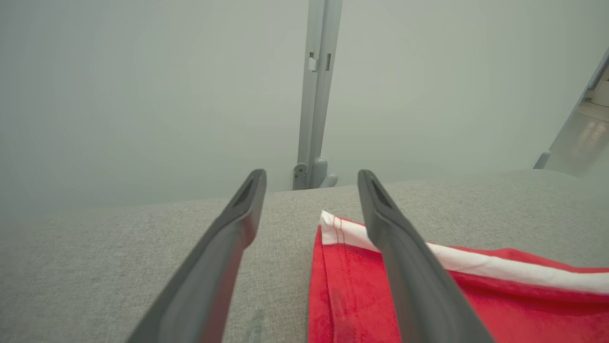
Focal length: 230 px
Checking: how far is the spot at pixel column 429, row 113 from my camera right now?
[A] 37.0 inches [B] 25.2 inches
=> B
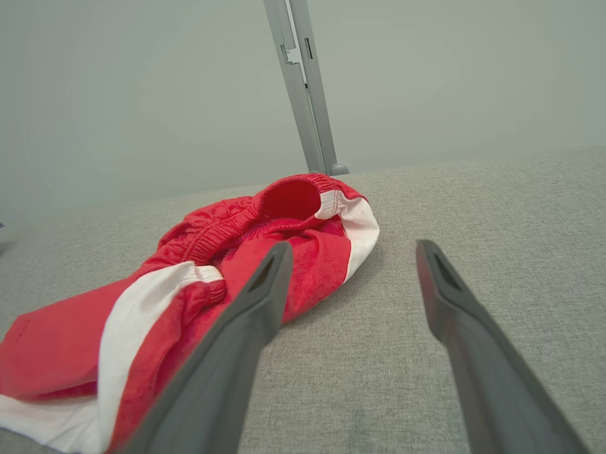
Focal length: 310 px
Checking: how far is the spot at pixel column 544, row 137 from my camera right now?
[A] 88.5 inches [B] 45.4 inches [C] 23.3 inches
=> C
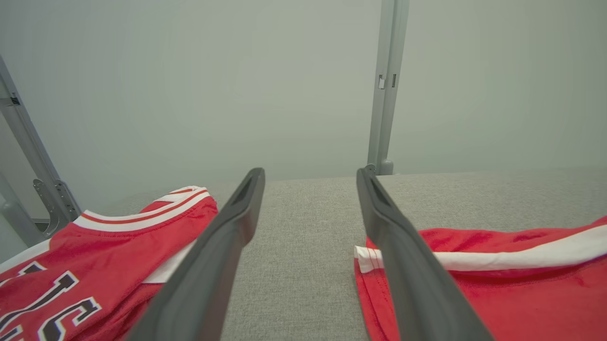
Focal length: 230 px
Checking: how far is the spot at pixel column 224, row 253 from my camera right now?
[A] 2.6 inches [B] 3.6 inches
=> A
